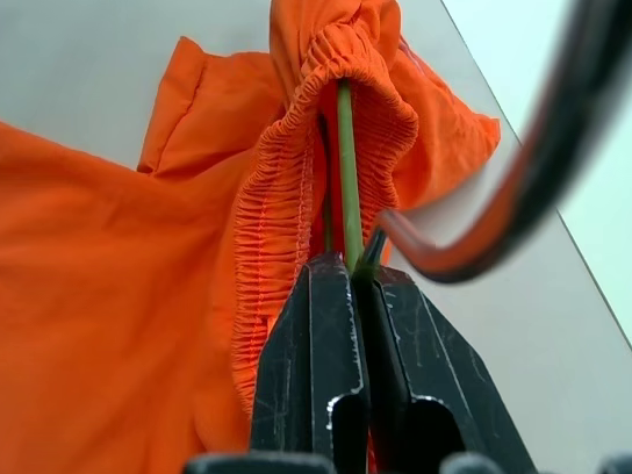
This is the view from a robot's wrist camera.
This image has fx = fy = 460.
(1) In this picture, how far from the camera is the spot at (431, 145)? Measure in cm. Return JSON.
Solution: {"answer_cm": 21.5}
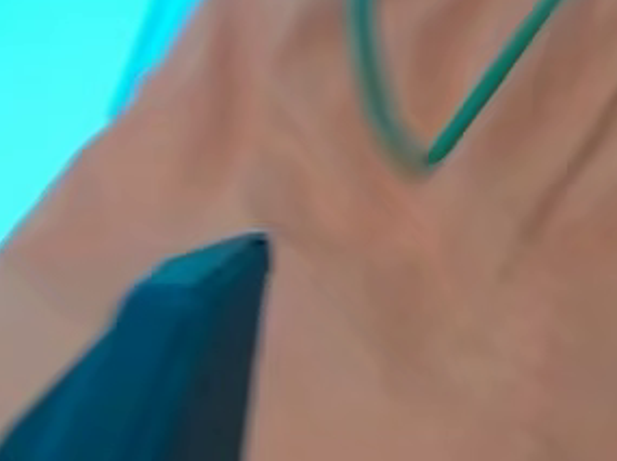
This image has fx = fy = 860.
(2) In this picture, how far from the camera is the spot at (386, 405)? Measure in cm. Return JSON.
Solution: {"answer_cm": 25.8}
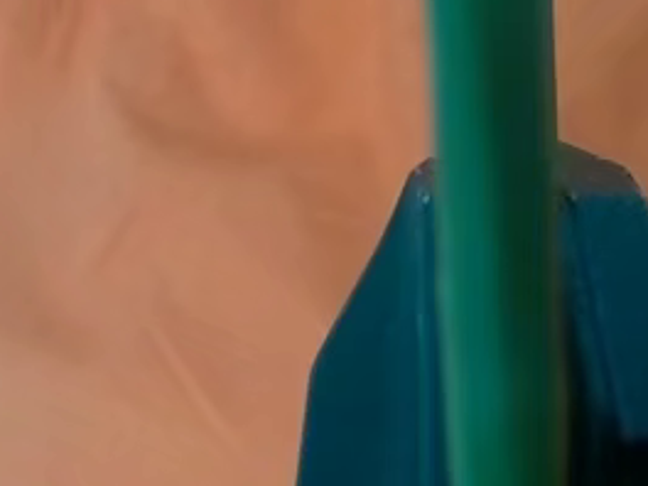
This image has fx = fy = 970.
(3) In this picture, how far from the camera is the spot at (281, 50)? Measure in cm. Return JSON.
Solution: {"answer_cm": 24.7}
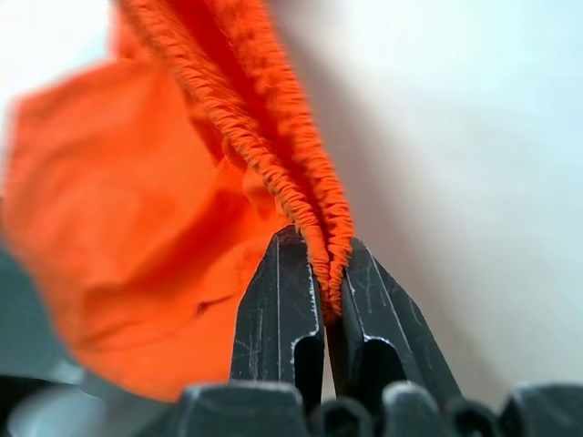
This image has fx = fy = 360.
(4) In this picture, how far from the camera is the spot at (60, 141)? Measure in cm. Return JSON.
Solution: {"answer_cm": 22.5}
